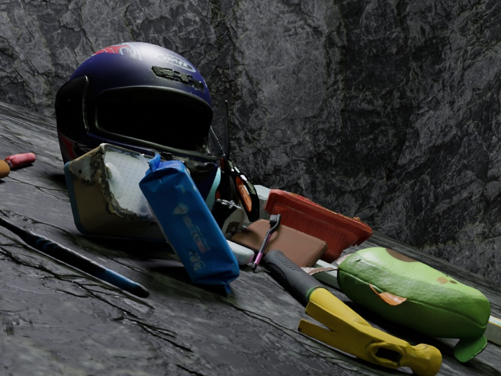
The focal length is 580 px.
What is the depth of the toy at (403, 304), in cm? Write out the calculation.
Edges: (339, 258), (487, 341)
Real span across the line of sight ≈ 22.1 cm
Span in pixels = sqrt((487 - 339)^2 + (341 - 258)^2) = 170 px
Depth = focal length * real span / span in pixels = 580 * 22.1 / 170 = 75.4 cm
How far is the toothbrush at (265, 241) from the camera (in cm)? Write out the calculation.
Edges: (277, 214), (255, 271)
Real span across the line of sight ≈ 8.7 cm
Span in pixels = sqrt((277 - 255)^2 + (271 - 214)^2) = 61 px
Depth = focal length * real span / span in pixels = 580 * 8.7 / 61 = 82.7 cm
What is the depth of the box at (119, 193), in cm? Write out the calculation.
Edges: (64, 165), (165, 241)
Real span across the line of sight ≈ 14.5 cm
Span in pixels = sqrt((165 - 64)^2 + (241 - 165)^2) = 126 px
Depth = focal length * real span / span in pixels = 580 * 14.5 / 126 = 66.7 cm
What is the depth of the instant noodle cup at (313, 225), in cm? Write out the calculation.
Edges: (268, 196), (370, 237)
Real span across the line of sight ≈ 19.3 cm
Span in pixels = sqrt((370 - 268)^2 + (237 - 196)^2) = 110 px
Depth = focal length * real span / span in pixels = 580 * 19.3 / 110 = 101.8 cm
